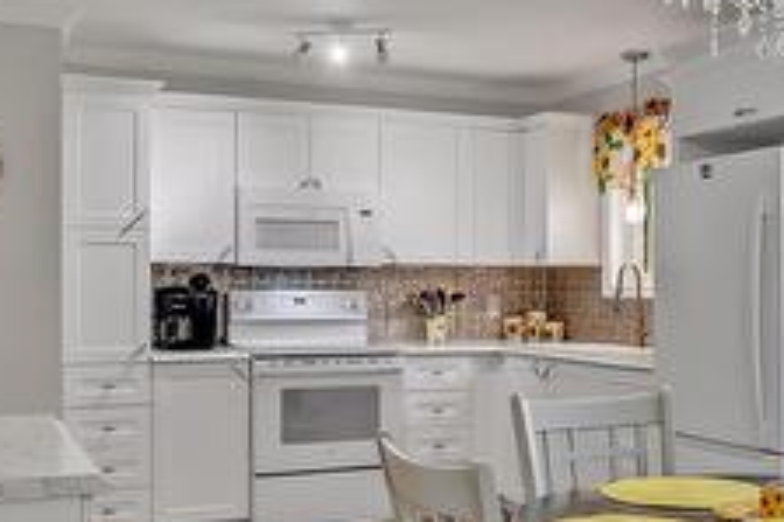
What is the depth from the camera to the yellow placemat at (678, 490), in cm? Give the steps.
Opposite edges: (598, 492), (757, 492)
True size across the view: about 36.0 cm
Apparent size = 757 - 598 = 159 px
Focal length: about 1110 px
Distance from the camera = focal length * true size / apparent size = 1110 * 36.0 / 159 = 251.3 cm
